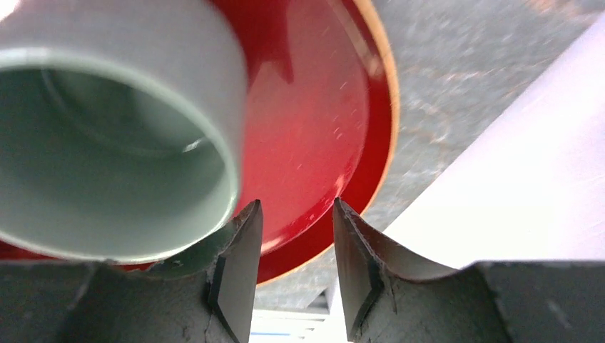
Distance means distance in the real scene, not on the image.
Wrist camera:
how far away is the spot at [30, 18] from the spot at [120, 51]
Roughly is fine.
28 mm
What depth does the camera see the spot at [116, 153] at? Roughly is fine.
175 mm
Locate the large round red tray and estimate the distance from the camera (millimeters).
[314, 107], 202 mm
